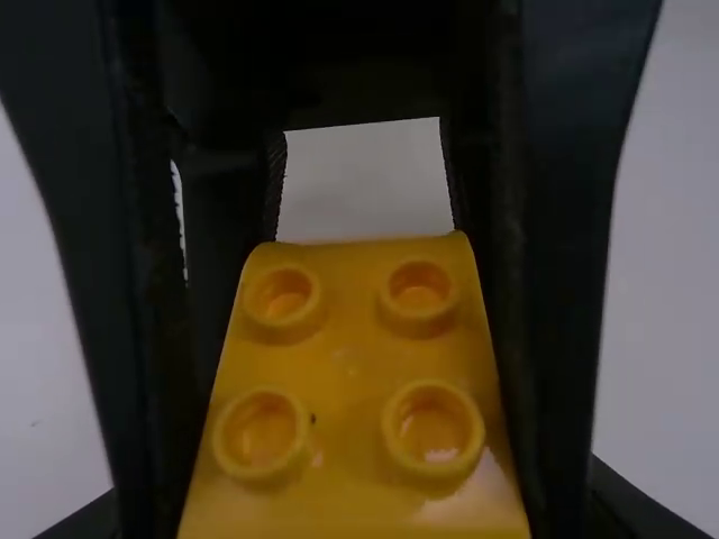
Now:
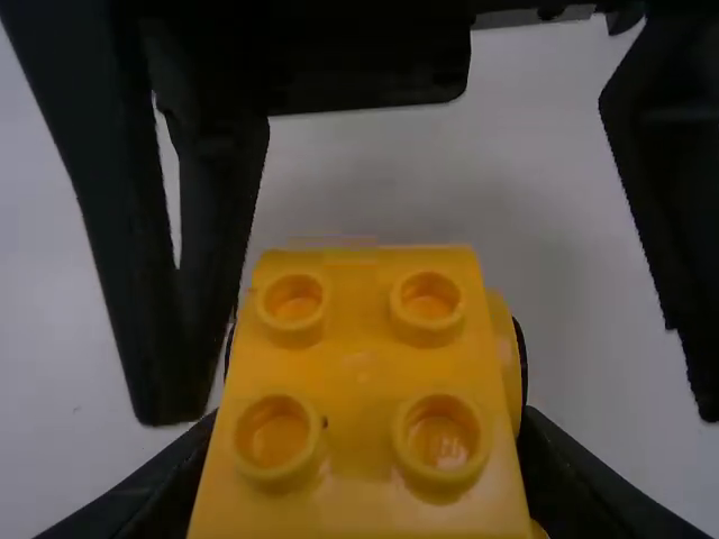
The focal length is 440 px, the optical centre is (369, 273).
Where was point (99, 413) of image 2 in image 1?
[58, 434]
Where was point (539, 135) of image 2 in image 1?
hidden
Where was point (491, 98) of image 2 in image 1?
hidden
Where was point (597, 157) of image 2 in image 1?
hidden
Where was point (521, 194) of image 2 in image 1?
hidden
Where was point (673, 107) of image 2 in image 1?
moved
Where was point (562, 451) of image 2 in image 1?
on the gripper
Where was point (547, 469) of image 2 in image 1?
on the gripper
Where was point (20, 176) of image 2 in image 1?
out of view
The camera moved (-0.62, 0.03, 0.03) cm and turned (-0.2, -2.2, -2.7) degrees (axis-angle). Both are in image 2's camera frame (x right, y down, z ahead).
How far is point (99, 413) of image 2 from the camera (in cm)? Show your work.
Same point in image 1: (58, 434)
Lens distortion: small
Without the rotation = (58, 434) rotated by (0.2, 2.2, 2.7) degrees = (76, 414)
Disparity in x = 76 - 99 = -23 px
Pixels from centre = 76 - 369 = -293 px
Depth = (focal length × move right - pixels from centre × move ahead) / disparity = (440 × (-0.62) - (-293) × 0.03) / (-23) = (-272.8 - (-8.79)) / (-23) = -264.01 / (-23) = 11.5 cm
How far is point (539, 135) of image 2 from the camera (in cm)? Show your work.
Same point in image 1: hidden, so can't triangulate
Estimated depth ≈ 18.4 cm
